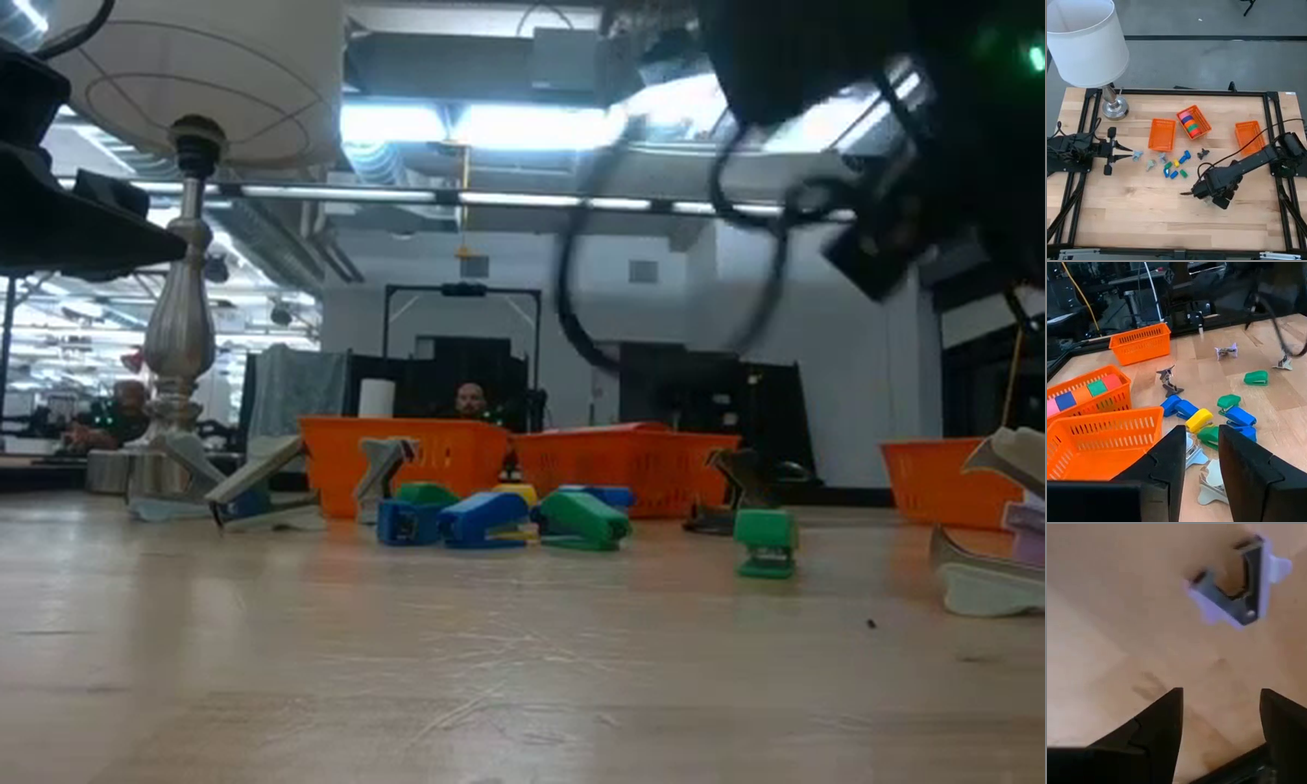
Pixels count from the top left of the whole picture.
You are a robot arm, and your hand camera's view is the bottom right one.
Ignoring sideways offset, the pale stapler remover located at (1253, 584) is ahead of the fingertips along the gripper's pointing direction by 3.7 cm.
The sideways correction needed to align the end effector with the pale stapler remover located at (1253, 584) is 1.6 cm to the right.
